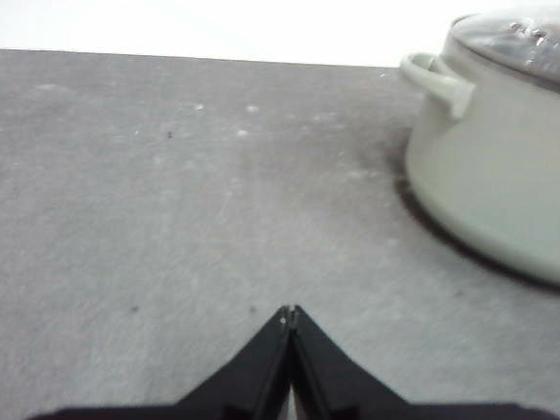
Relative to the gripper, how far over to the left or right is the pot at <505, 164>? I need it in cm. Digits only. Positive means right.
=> 14.0
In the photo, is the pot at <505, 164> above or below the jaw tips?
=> above
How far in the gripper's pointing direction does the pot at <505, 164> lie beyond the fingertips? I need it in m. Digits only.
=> 0.169
